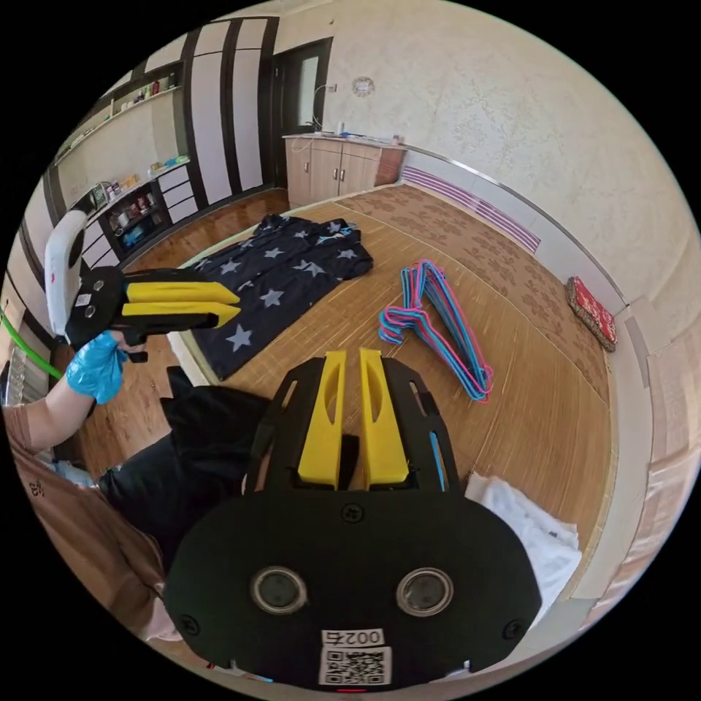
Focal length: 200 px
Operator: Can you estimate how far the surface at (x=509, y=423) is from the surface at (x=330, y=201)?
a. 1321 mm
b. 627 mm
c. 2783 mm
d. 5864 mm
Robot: a
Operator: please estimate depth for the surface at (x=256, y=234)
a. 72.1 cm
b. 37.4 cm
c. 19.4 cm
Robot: a
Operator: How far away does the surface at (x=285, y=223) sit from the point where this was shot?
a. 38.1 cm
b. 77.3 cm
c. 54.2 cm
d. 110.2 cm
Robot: b
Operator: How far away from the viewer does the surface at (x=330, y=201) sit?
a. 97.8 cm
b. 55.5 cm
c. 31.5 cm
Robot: a
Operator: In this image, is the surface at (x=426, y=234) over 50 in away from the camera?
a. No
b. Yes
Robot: a
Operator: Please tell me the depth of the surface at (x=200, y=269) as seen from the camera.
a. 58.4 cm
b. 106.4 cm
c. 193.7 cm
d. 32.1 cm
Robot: a
